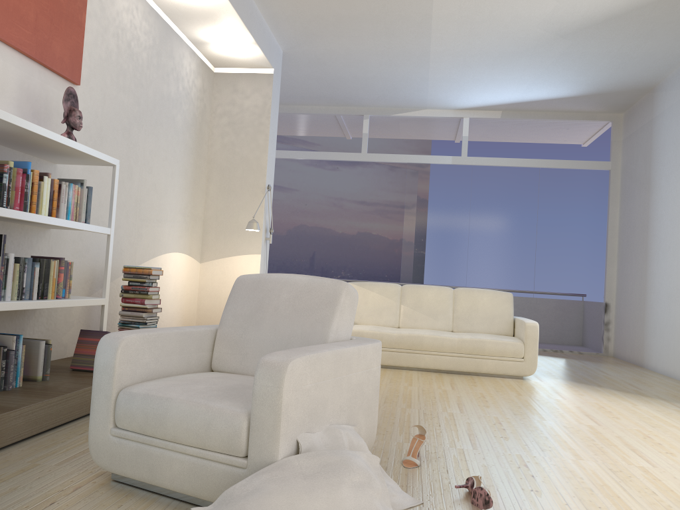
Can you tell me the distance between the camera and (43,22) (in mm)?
3744

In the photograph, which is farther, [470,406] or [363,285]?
[363,285]

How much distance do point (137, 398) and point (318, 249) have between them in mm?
12243

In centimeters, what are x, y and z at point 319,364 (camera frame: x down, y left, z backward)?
(40, 7, -216)

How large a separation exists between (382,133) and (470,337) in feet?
18.1

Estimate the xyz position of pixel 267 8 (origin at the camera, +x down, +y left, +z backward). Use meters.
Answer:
(-2.53, 0.74, -6.03)

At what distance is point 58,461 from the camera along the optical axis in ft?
8.20

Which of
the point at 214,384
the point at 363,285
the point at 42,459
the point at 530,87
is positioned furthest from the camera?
the point at 530,87

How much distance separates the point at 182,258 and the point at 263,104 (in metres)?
2.00

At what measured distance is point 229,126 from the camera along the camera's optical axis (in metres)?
6.82

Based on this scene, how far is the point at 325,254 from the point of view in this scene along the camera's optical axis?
14581mm

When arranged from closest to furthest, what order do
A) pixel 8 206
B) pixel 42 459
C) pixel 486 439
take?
pixel 42 459 < pixel 8 206 < pixel 486 439

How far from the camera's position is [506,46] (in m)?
6.61

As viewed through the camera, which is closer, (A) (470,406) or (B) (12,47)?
(B) (12,47)

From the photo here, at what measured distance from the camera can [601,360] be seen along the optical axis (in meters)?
7.88

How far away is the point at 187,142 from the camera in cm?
622

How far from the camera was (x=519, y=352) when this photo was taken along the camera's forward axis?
572cm

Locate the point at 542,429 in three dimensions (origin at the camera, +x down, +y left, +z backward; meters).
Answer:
(1.09, -1.26, -3.67)

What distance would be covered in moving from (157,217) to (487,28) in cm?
390

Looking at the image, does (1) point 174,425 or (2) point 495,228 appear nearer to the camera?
(1) point 174,425

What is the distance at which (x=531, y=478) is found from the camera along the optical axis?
2680 mm

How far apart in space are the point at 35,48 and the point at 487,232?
6.75m

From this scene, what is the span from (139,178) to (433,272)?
5.05 meters
